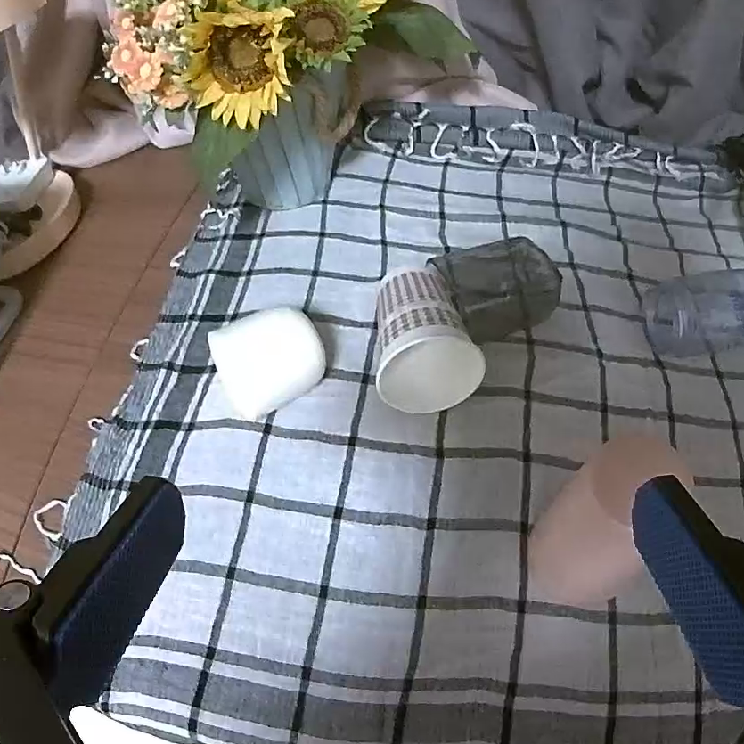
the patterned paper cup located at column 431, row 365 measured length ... 4.0 inches
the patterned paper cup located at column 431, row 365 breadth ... 2.4 inches
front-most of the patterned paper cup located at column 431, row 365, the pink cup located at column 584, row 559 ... The pink cup
